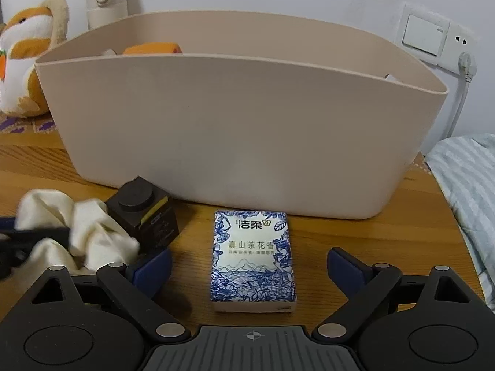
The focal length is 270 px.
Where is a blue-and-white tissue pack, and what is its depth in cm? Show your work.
Position in the image: (253, 260)
Endpoints: (211, 261), (292, 261)
Apparent span = 292 - 211 = 81 px
True span ≈ 4.6 cm
Distance from the camera = focal length * true span / apparent span = 270 * 4.6 / 81 = 15.3 cm
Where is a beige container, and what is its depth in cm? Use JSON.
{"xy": [240, 136], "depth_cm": 14.7}
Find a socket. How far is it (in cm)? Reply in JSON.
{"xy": [457, 47], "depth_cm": 31.4}
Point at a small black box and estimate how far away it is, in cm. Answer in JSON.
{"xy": [145, 216], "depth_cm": 14.5}
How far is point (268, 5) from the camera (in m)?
0.334
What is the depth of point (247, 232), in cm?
16.5
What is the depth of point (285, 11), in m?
0.338
